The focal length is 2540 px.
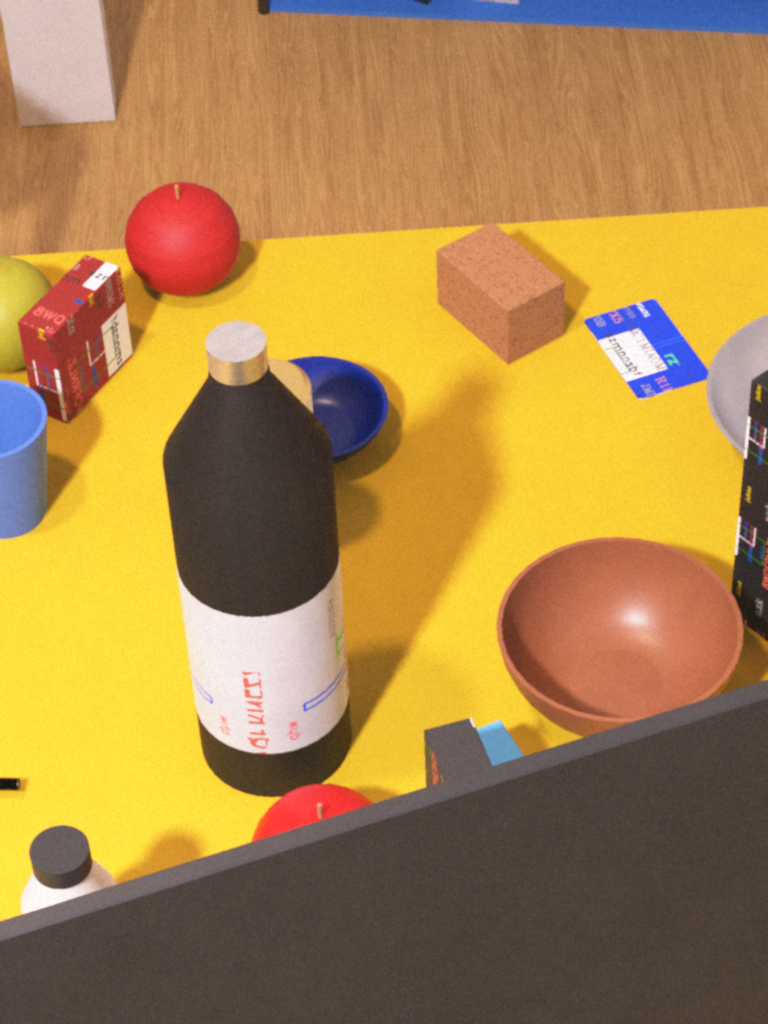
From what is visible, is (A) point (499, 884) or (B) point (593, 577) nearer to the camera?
(A) point (499, 884)

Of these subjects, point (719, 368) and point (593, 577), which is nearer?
point (593, 577)

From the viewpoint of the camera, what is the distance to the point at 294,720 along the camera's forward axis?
140.6cm

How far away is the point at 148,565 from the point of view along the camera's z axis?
1.58 m

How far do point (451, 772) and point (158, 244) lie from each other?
519 mm

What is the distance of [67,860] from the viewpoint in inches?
49.47

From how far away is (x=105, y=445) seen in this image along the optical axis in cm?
165.5

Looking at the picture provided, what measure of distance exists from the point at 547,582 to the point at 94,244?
62.01 inches

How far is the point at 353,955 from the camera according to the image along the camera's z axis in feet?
3.10

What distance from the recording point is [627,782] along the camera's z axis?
0.93m

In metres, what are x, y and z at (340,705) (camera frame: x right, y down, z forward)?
(-0.024, 0.109, 1.432)

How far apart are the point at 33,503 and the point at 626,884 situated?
27.58 inches

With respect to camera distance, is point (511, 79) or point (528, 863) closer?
point (528, 863)

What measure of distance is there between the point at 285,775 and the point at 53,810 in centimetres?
13.5

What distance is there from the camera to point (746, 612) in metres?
1.52

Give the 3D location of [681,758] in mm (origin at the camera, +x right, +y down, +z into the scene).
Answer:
(109, 90, 932)

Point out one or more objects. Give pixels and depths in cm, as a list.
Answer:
- bottle (259, 573): 131.6 cm

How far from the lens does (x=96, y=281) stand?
1.65m
